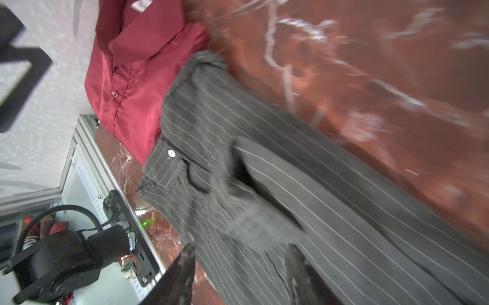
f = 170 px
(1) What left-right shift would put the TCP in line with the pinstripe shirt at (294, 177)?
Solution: 1.9 inches right.
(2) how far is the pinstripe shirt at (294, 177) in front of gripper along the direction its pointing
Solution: Approximately 2.4 inches.
